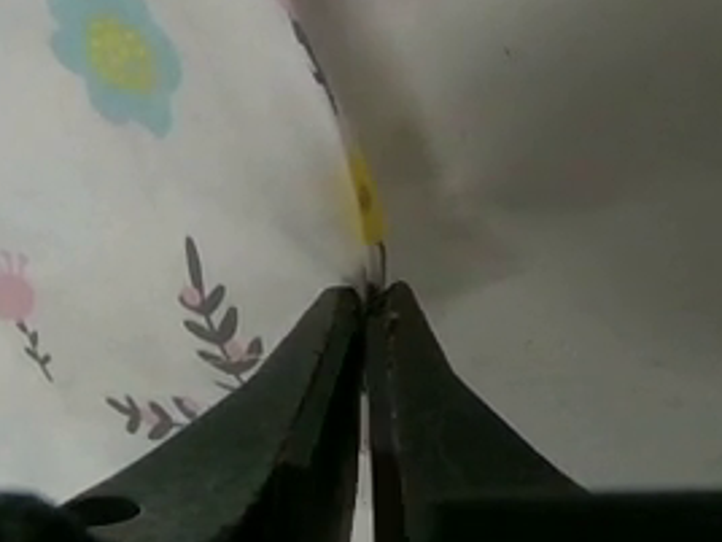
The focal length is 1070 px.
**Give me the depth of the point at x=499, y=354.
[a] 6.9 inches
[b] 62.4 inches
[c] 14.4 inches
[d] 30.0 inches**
a

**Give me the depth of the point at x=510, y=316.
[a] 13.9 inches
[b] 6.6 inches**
b

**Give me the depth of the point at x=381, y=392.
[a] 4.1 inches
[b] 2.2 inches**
a

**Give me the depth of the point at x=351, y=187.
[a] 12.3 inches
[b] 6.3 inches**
b

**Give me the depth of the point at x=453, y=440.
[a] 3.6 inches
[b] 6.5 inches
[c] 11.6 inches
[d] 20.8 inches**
a

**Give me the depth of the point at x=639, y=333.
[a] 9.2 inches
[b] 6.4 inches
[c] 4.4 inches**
b

